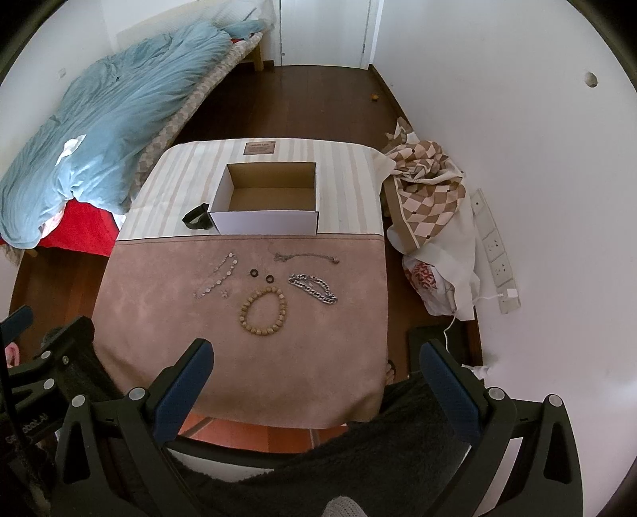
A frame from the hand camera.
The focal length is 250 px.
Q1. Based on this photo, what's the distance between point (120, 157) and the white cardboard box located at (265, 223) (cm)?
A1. Around 46.0 centimeters.

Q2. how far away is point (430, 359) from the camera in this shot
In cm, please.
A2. It's roughly 9.6 centimeters from the lens.

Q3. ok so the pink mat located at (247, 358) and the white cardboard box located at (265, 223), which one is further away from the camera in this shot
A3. My answer is the white cardboard box.

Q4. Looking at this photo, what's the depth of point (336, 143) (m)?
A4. It's about 0.549 meters away.

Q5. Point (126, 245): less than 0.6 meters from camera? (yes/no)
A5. Yes

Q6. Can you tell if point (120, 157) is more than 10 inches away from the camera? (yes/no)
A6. Yes

